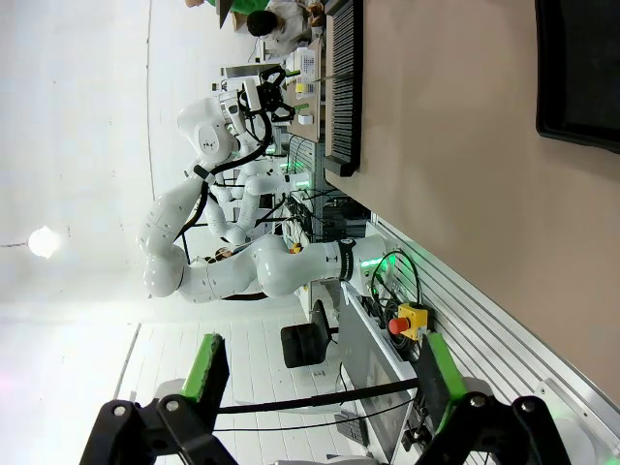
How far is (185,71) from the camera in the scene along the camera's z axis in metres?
4.326

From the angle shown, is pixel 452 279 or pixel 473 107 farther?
pixel 452 279

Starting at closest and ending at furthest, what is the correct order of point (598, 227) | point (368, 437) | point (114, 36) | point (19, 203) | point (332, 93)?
point (598, 227) → point (332, 93) → point (368, 437) → point (114, 36) → point (19, 203)

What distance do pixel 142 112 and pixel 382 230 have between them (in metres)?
4.632

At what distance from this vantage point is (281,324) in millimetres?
4289

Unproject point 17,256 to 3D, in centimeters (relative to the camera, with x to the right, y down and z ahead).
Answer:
(-513.8, 28.3, 453.4)

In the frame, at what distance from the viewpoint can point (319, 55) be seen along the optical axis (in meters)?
1.724

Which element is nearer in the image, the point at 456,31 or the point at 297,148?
the point at 456,31

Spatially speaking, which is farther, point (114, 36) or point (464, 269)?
point (114, 36)

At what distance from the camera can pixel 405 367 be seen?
0.897 m

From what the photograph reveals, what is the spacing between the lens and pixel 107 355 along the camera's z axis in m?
3.316

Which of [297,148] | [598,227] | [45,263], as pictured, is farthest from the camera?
[45,263]

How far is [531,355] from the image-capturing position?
0.482 meters

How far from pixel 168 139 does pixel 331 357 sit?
147.05 inches

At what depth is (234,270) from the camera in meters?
0.976

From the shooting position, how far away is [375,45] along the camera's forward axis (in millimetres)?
669

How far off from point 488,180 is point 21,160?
242.09 inches

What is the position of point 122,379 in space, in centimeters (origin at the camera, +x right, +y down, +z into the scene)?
(-193.2, 142.2, 300.3)

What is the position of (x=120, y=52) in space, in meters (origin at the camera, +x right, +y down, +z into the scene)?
(-2.724, -2.671, 3.937)

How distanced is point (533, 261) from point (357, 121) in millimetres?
578

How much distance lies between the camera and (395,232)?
974 millimetres

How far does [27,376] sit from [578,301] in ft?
14.083

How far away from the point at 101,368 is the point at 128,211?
2.644m
